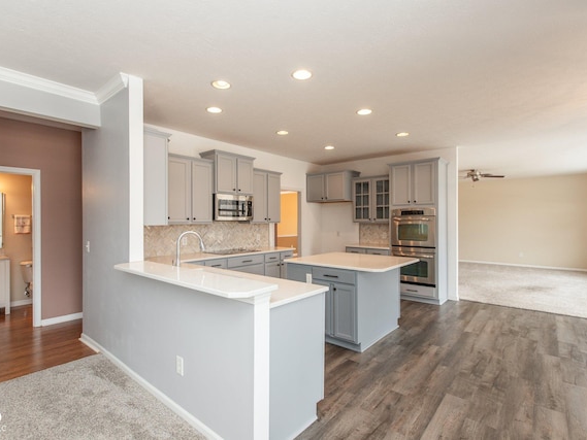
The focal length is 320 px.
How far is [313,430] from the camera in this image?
2055mm

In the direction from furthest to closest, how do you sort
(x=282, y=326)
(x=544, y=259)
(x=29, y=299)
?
(x=544, y=259)
(x=29, y=299)
(x=282, y=326)

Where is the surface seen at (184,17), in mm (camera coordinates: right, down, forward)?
(-658, -1220, 1890)

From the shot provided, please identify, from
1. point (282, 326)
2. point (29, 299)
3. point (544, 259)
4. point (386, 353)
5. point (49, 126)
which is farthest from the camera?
point (544, 259)

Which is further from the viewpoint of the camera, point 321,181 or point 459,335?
point 321,181

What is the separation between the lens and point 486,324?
4.22 m

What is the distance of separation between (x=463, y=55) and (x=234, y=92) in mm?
1951

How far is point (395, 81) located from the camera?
112 inches

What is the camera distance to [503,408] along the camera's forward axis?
2.34 metres

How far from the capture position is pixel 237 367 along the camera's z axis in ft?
5.87

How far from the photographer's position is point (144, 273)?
219 cm

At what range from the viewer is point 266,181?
5.40 meters

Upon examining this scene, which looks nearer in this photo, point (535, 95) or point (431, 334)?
point (535, 95)

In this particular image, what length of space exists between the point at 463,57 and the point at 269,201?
3588 millimetres

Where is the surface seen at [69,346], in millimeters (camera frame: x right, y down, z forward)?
(-2359, 1336, 3292)

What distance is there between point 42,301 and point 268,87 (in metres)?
3.88

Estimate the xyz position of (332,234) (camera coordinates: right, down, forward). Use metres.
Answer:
(0.84, 0.31, 6.87)

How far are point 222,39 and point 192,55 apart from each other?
0.34 metres

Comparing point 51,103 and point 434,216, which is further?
point 434,216

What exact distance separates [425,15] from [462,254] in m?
9.65

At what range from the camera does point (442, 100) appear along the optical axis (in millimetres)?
3287

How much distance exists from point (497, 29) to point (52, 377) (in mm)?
4239

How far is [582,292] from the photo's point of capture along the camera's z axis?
605 cm
